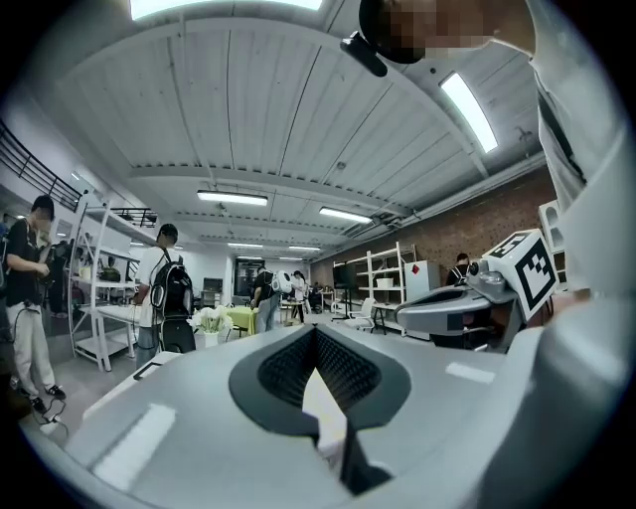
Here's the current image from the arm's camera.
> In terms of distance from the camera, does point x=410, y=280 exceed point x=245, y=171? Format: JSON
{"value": true}
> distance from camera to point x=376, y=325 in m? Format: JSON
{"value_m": 3.22}
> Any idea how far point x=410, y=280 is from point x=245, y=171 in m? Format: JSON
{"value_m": 3.61}
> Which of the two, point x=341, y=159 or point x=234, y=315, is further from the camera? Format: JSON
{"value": "point x=234, y=315"}
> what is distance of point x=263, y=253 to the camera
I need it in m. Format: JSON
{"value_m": 5.14}
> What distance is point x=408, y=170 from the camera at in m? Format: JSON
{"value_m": 2.07}
